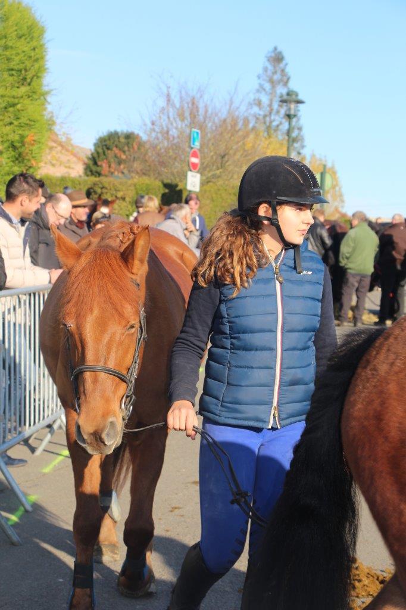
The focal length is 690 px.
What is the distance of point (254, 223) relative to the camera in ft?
9.36

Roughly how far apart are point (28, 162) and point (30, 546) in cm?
1215

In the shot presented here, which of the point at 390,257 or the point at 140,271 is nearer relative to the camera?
the point at 140,271

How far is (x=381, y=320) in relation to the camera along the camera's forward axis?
46.3 ft

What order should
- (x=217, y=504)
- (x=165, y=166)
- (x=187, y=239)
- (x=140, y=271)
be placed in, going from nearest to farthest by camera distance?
(x=217, y=504) < (x=140, y=271) < (x=187, y=239) < (x=165, y=166)

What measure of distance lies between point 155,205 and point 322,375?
9.32m

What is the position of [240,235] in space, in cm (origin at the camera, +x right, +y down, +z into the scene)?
(15, -28, 277)

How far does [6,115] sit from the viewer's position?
1480 cm

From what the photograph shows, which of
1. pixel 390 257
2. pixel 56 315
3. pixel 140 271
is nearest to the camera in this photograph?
pixel 140 271

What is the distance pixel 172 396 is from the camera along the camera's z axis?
2764 millimetres

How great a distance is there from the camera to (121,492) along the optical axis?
5.20 metres

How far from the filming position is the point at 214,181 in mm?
28516

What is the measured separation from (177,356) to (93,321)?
387mm

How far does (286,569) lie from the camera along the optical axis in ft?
7.01

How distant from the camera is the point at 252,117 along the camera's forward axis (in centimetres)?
3319

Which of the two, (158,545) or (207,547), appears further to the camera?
(158,545)

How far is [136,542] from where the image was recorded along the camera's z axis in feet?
11.8

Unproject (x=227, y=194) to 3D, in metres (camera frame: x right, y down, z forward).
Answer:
(0.78, -3.57, 22.33)

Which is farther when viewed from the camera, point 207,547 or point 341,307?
point 341,307

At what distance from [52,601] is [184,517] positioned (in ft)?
4.13

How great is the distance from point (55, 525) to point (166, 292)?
1.89 m

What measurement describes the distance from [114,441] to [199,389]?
518cm

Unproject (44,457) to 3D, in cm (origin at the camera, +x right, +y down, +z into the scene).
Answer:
(-139, 134, 606)
